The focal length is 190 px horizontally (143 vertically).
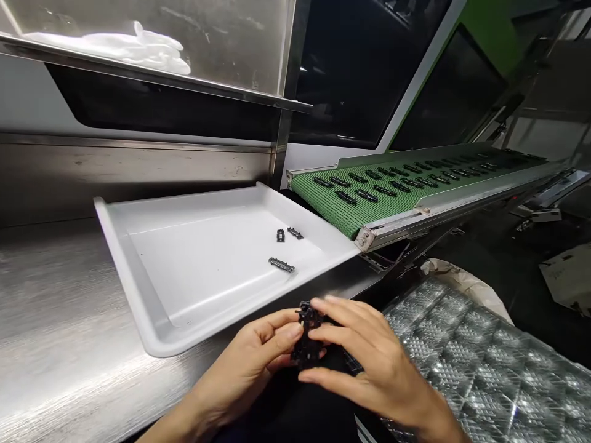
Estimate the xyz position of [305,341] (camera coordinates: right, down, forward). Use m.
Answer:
(0.010, 0.162, 0.197)

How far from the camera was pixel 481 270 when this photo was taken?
5.714ft

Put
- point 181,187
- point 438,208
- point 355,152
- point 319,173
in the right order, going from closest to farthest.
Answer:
point 438,208, point 319,173, point 181,187, point 355,152

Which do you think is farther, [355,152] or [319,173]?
[355,152]

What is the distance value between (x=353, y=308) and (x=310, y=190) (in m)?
0.389

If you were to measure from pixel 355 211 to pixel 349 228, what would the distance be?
5.3 cm

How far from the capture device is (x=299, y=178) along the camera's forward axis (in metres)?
0.562

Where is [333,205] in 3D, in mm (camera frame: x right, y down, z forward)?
(91, -49, 447)

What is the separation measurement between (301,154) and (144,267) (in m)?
0.701

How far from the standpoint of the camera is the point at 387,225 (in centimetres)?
36.9

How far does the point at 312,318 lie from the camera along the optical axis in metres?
0.212

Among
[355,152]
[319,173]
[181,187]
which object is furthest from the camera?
[355,152]

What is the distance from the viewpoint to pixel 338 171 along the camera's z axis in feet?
1.904

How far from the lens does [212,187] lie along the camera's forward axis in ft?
2.177

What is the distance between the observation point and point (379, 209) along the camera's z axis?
42.0 cm

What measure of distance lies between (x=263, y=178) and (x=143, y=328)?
61.1 cm

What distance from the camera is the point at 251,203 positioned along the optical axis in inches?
25.09

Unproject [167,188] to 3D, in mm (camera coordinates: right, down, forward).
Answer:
(-364, -128, 606)

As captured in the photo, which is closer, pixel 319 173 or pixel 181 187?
pixel 319 173

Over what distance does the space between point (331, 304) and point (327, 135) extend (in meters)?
1.126

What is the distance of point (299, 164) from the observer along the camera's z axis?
28.89 inches

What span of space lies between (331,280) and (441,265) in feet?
2.452
